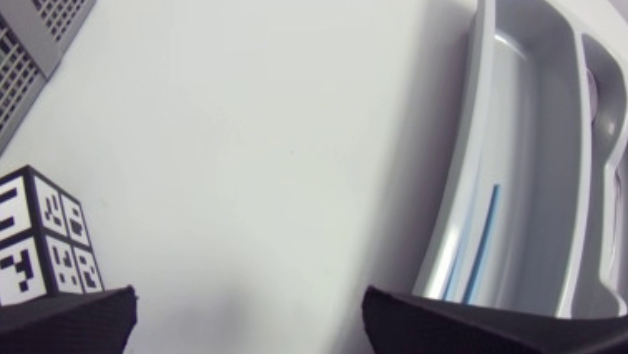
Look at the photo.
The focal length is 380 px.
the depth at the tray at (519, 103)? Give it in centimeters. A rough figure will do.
26 cm or so.
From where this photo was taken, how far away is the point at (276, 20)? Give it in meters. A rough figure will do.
Close to 0.24 m.
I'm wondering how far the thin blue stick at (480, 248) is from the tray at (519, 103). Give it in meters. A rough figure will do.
About 0.12 m.
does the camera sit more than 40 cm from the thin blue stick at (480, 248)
no
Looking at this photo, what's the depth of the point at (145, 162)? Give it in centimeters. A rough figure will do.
Its depth is about 19 cm.
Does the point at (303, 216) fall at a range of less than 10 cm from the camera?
no
